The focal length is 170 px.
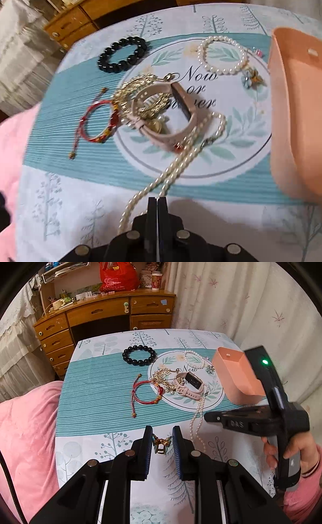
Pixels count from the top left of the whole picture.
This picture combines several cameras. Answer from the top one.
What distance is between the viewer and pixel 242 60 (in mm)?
173

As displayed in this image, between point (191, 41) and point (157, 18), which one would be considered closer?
point (191, 41)

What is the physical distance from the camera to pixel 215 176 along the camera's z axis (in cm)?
13.3

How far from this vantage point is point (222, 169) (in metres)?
0.13

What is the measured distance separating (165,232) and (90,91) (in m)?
0.24

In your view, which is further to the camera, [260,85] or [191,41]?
[191,41]

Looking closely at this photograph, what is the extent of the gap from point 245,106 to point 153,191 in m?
0.12

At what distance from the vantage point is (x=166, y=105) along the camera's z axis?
18.1 centimetres

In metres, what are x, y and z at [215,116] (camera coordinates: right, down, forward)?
(0.053, -0.016, 0.157)

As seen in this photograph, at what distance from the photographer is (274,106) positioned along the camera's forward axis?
0.13 meters

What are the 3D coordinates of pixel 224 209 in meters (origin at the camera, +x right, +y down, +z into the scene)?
(0.054, 0.063, 0.118)

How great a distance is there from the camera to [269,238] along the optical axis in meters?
0.09

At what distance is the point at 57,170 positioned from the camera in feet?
0.66

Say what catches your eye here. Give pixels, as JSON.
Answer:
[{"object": "peach box", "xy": [316, 124]}, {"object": "long pearl necklace", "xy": [177, 159]}]

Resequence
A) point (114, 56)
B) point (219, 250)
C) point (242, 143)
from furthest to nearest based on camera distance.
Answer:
1. point (114, 56)
2. point (242, 143)
3. point (219, 250)

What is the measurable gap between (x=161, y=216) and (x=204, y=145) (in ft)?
0.26

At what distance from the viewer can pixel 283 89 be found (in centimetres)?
10.3

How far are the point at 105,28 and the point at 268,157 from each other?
440 millimetres
